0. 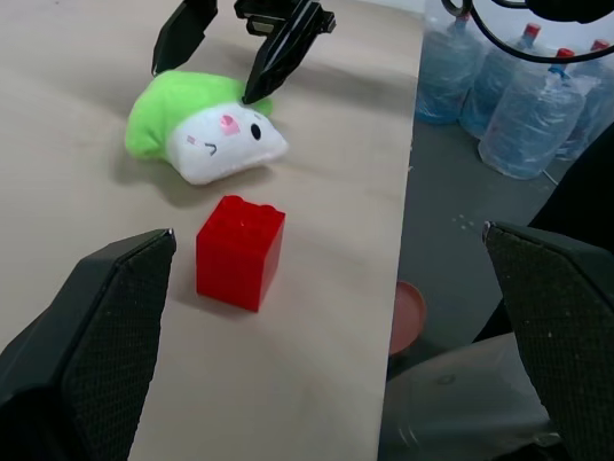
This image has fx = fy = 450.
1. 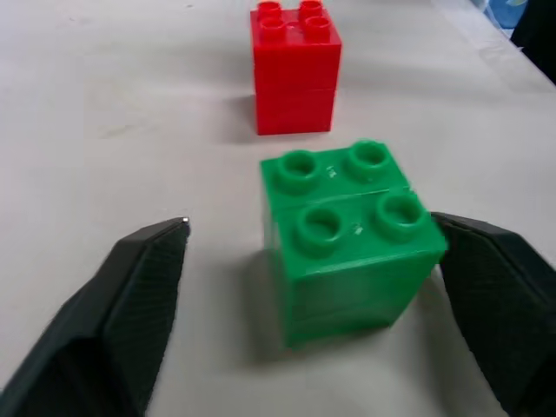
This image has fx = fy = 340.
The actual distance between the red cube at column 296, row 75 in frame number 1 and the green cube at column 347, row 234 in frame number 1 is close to 0.076 m.
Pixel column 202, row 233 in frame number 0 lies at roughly 0.194 m from the camera.
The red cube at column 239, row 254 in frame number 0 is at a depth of 0.193 m.
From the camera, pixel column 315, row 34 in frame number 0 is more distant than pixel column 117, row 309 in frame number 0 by 0.233 m.
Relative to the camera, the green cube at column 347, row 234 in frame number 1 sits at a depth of 0.071 m.
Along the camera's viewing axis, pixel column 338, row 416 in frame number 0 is 0.180 m out.
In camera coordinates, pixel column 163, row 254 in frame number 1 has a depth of 0.081 m.
